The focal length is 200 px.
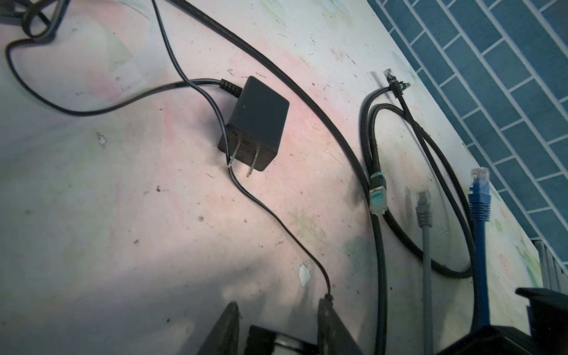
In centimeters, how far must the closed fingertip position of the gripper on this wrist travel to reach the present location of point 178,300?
4.6

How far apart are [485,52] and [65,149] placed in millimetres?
705

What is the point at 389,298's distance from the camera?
163 millimetres

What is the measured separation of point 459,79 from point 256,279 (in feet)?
2.134

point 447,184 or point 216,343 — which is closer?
point 216,343

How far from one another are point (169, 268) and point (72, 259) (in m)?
0.037

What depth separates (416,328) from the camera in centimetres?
16.6

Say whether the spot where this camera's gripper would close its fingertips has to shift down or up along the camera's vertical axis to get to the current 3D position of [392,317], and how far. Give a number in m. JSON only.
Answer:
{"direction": "down", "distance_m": 0.040}

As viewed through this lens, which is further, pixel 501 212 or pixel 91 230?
pixel 501 212

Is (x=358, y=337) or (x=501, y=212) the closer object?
(x=358, y=337)

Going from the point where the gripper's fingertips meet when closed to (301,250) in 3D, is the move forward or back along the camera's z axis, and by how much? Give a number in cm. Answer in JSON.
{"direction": "forward", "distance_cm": 4.4}

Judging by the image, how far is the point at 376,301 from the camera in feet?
0.509

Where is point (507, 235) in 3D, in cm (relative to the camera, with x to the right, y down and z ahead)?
(43.1, 7.1, 37.0)

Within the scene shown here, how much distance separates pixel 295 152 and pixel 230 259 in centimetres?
9.9

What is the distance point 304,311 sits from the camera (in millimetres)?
123

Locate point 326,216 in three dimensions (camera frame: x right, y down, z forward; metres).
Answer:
(0.041, 0.017, 0.162)

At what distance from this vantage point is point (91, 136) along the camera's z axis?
0.102 metres

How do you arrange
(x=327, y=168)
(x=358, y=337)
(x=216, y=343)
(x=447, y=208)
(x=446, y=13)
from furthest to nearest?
(x=446, y=13) > (x=447, y=208) > (x=327, y=168) > (x=358, y=337) > (x=216, y=343)

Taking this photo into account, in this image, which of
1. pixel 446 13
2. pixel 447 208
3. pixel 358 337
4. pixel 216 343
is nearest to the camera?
pixel 216 343

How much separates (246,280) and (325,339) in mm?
52

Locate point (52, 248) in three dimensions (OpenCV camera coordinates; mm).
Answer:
(-92, 20, 81)

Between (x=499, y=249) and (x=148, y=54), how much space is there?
525 millimetres

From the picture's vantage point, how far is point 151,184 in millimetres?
108

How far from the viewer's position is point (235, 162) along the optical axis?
13.8cm

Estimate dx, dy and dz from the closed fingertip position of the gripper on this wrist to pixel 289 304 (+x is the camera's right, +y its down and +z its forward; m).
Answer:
(0.009, 0.011, 0.026)

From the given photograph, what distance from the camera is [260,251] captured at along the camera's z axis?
12.4 cm

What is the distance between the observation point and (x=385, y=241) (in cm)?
18.8
